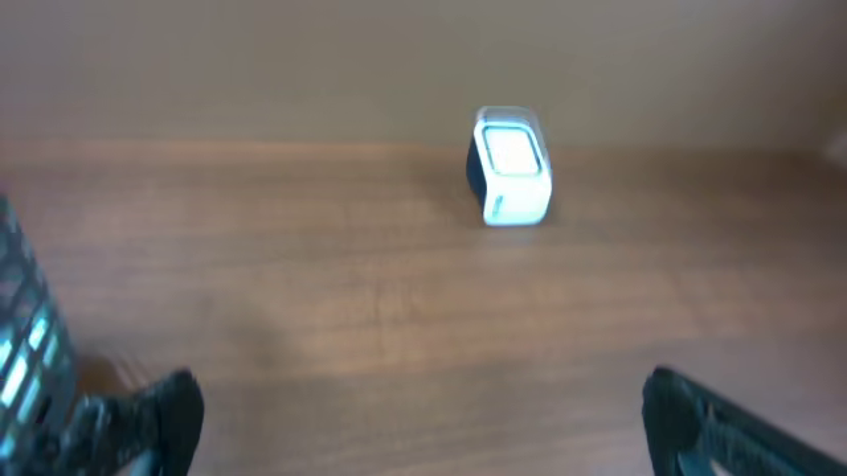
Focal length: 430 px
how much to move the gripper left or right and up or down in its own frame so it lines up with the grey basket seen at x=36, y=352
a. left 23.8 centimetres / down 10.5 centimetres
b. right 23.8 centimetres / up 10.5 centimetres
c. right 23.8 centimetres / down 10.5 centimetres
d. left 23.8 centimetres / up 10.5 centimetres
a
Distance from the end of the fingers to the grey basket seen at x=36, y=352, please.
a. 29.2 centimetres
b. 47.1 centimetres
a
